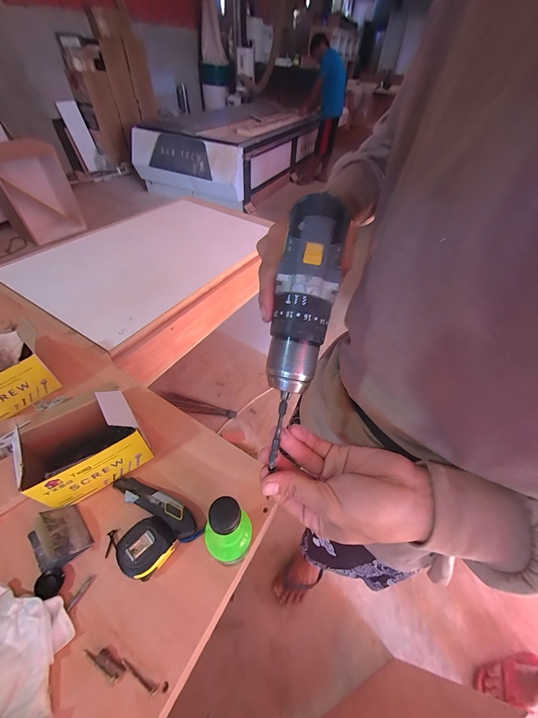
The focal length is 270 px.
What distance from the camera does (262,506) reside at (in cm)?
43.9

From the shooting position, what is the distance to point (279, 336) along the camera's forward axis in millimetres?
219

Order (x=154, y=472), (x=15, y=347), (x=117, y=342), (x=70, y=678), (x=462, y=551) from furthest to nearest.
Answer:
(x=117, y=342) > (x=15, y=347) > (x=154, y=472) > (x=70, y=678) > (x=462, y=551)

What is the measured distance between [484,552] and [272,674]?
1073 millimetres

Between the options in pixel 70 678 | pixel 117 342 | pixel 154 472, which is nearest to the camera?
pixel 70 678

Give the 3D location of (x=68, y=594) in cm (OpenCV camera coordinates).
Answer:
(-26.5, 31.1, 35.4)

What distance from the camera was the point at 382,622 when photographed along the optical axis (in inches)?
36.66

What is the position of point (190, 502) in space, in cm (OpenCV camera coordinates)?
(-12.8, 23.3, 43.5)

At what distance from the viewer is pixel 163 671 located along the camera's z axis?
315 mm

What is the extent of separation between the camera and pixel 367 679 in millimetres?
835

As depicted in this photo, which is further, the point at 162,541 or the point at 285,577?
the point at 285,577

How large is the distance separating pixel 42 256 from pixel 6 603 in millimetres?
1023

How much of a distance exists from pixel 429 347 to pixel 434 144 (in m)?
0.150

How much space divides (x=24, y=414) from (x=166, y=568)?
1.316 feet

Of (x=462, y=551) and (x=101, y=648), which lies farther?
(x=101, y=648)

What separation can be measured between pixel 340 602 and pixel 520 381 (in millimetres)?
1175

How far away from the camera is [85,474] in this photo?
1.292 ft

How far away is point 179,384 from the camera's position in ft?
5.045

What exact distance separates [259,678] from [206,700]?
16.2 centimetres

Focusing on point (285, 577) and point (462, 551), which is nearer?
point (462, 551)

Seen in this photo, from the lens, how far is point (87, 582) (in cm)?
36.3

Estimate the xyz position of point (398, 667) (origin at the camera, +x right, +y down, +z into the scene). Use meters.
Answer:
(0.397, 0.947, 0.823)

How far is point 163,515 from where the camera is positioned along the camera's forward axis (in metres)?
0.405
